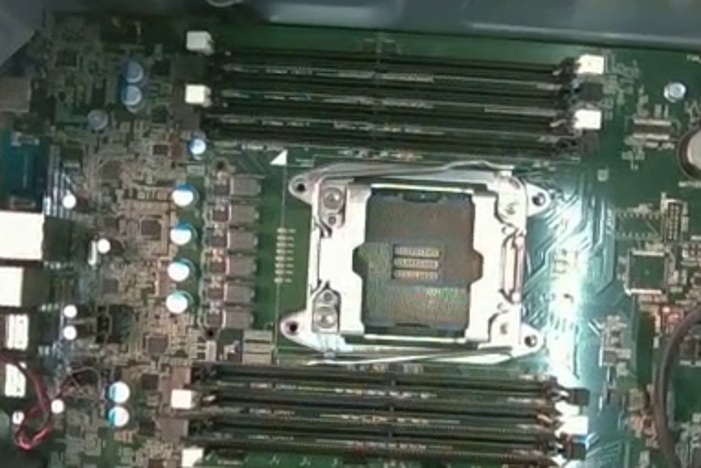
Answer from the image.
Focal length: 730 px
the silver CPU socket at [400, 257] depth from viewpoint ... 28.5 cm
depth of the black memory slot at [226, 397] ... 28.5 cm
